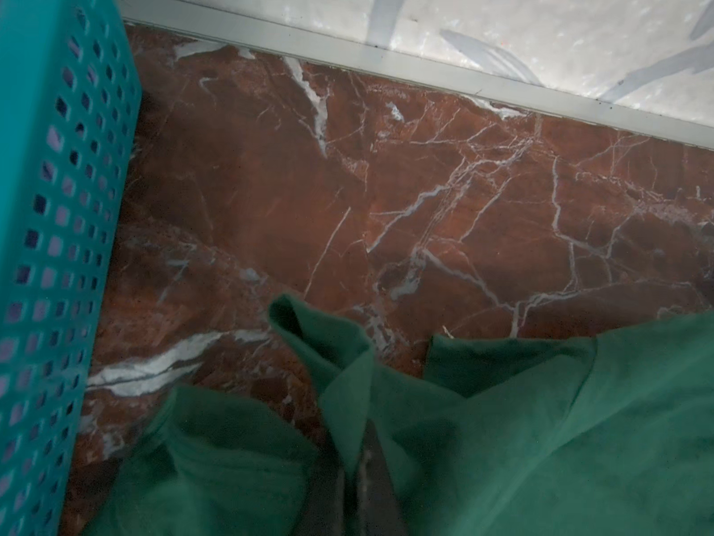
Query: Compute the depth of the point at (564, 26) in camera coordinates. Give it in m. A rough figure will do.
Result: 0.21 meters
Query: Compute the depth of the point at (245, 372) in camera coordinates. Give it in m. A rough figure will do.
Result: 0.17 meters
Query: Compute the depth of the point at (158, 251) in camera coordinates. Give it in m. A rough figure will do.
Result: 0.17 meters
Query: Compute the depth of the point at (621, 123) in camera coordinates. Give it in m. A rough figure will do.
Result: 0.25 meters
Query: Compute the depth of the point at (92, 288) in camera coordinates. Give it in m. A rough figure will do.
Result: 0.14 meters
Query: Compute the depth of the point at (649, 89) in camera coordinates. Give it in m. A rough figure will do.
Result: 0.25 meters
